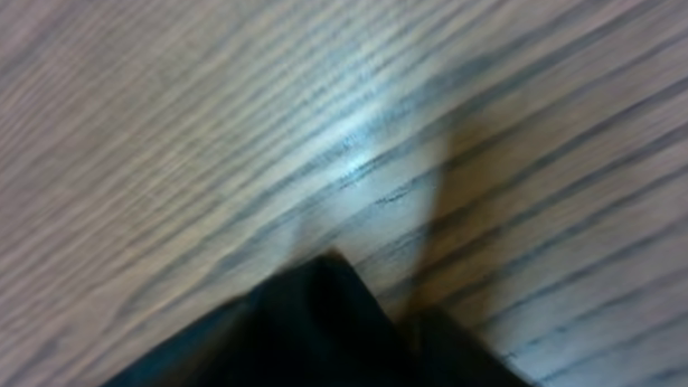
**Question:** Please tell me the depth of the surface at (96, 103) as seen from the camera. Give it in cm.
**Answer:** Approx. 11.4 centimetres.

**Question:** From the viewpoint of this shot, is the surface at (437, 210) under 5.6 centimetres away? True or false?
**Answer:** False.

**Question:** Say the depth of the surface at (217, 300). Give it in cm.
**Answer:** Approx. 11.3 centimetres.

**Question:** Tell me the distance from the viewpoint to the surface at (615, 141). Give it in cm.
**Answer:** Approx. 8.5 centimetres.

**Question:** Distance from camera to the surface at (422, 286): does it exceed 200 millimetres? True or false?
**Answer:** False.

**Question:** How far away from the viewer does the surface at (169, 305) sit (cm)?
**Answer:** Approx. 11.7 centimetres.

